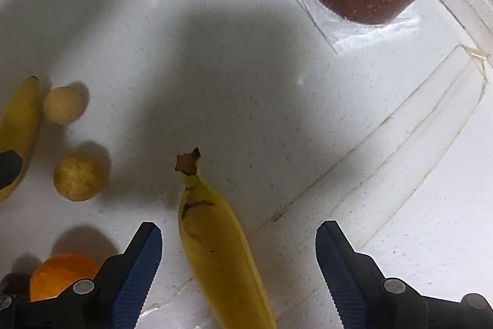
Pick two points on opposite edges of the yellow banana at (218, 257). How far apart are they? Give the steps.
True span ≈ 2.9 cm
Endpoints: (191, 268), (248, 245)
Span in the image = √((248 - 191)² + (268 - 245)²) = 61 px
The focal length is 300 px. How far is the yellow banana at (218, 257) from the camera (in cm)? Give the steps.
Depth = focal length × true span / span in the image = 300 × 2.9 / 61 = 14.3 cm
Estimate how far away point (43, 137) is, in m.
0.16
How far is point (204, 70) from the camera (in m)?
0.18
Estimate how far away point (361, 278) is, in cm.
7.8
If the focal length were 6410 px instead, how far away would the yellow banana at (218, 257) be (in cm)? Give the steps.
Depth = focal length × true span / span in the image = 6410 × 2.9 / 61 = 304.7 cm
